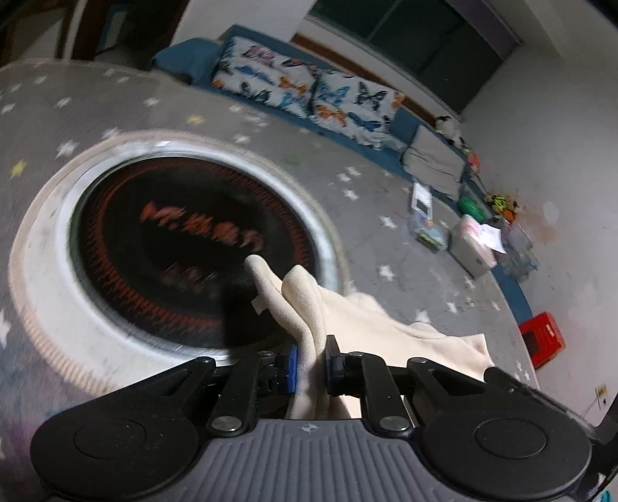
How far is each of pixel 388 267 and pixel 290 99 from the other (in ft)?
5.175

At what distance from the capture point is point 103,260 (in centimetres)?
17.0

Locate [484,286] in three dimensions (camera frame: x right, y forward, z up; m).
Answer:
(0.351, 0.501, -0.030)

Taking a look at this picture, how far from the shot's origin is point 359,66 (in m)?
1.924

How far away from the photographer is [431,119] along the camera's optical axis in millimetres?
2238

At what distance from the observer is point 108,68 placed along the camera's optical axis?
1.074 ft

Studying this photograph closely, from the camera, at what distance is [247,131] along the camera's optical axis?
38.9 cm

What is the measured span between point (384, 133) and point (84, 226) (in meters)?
2.098

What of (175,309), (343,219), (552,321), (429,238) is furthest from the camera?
(552,321)

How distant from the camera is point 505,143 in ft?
6.920

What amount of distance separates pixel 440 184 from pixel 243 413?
7.951ft

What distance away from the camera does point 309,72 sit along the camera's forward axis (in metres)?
1.540

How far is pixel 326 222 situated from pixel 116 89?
39.4 cm

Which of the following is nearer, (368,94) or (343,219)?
(343,219)

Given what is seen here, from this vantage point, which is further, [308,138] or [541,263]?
[541,263]

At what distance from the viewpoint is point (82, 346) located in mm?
128

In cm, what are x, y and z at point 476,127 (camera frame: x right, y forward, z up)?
(180.7, 245.7, 157.7)
